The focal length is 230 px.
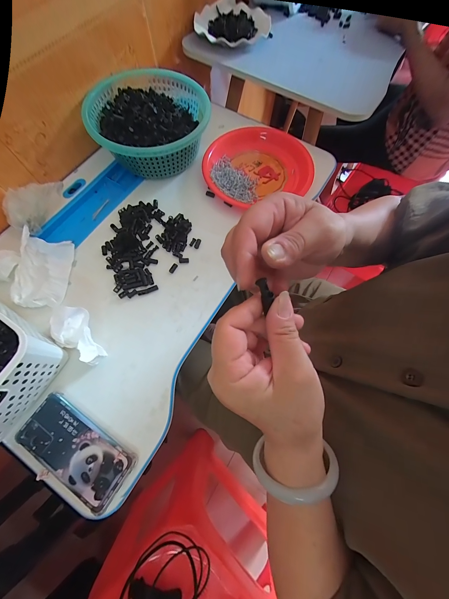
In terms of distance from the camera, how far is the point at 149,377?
0.370 metres

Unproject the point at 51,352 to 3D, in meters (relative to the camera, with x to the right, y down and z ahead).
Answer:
(-0.248, 0.075, 0.334)

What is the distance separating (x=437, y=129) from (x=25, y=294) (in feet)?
3.842

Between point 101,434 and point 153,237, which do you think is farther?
point 153,237

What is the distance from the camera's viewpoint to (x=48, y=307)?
42.0cm

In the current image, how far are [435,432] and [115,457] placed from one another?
36.1cm

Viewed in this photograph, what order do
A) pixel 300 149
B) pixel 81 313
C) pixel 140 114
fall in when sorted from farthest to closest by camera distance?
pixel 300 149, pixel 140 114, pixel 81 313

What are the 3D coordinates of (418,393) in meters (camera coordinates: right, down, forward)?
(0.151, 0.073, 0.181)

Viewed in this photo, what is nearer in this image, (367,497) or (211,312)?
(367,497)

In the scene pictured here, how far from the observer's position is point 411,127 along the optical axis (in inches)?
29.81

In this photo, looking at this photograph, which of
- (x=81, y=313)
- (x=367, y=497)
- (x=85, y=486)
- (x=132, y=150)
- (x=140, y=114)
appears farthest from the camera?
(x=140, y=114)

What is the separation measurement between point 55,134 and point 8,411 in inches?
20.51

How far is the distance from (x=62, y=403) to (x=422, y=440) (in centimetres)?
42.8

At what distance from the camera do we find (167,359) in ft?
1.250

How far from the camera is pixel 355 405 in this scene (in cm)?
20.9

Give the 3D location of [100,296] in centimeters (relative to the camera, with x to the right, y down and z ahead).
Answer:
(-22.2, -0.5, 41.8)

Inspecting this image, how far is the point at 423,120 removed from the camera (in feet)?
2.389

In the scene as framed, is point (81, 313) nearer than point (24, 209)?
Yes

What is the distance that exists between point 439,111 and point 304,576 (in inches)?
42.72

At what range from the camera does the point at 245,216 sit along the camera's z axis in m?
0.166

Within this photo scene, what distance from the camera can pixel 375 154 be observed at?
836 mm

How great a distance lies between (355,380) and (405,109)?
1.035 meters

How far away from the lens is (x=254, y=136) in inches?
21.84
